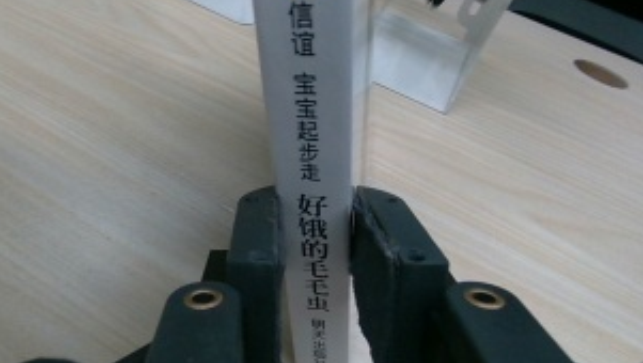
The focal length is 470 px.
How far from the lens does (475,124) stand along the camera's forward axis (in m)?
0.299

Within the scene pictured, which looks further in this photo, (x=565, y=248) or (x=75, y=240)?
(x=565, y=248)

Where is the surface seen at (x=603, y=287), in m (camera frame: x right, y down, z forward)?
(0.125, 0.047, 0.218)

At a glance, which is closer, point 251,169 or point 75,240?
point 75,240

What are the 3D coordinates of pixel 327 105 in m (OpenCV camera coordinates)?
(0.001, -0.013, 0.081)

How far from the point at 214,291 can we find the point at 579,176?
279 mm

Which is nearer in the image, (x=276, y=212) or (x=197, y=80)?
(x=276, y=212)

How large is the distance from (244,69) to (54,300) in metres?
0.172

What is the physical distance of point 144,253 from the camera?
15.5cm

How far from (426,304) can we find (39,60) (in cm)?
22.4

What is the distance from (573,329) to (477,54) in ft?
0.639

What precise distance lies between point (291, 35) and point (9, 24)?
231mm

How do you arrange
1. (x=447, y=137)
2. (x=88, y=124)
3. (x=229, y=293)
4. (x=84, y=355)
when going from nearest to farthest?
(x=229, y=293), (x=84, y=355), (x=88, y=124), (x=447, y=137)

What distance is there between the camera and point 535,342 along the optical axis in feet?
0.199

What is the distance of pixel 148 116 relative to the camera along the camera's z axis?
0.210 metres

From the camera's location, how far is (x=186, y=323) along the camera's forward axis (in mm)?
60

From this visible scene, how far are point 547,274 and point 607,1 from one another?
1.727 metres

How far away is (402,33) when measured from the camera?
38.0 centimetres

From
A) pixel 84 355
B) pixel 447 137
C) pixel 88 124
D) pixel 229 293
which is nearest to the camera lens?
pixel 229 293

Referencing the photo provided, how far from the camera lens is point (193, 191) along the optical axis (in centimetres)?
18.4

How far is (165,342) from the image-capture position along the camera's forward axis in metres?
0.056

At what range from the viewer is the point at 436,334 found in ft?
0.244

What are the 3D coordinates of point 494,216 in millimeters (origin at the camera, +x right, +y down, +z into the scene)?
(83, 17, 233)
